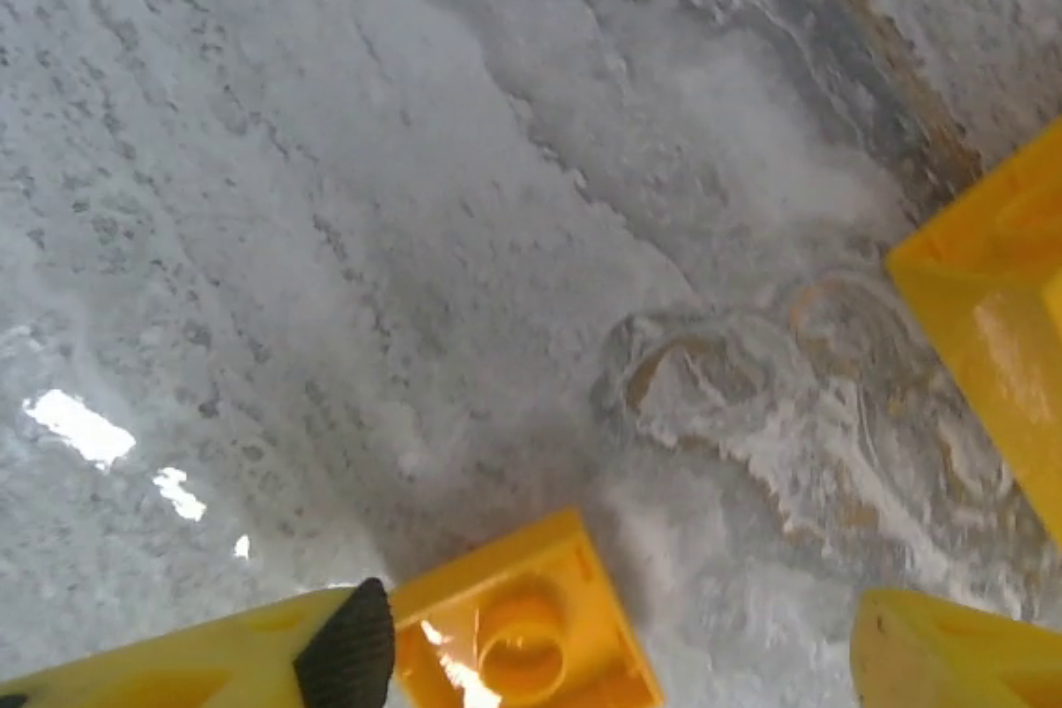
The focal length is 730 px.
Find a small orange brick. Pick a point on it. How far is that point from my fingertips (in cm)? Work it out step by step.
Where the fingertips would meet: at (615, 628), depth ≈ 9.3 cm
Small orange brick: at (522, 660), depth ≈ 10.5 cm
Ahead = object depth - fingertip depth = 10.5 - 9.3 = 1.2 cm
Right of the fingertips ≈ -1.3 cm
Down from the fingertips ≈ 0.9 cm
Total distance = sqrt(ahead^2 + right^2 + down^2) = sqrt(1.2^2 + (-1.3)^2 + 0.9^2) = 2.0 cm
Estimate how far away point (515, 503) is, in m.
0.109
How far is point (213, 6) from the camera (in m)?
0.087
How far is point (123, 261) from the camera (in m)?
0.092
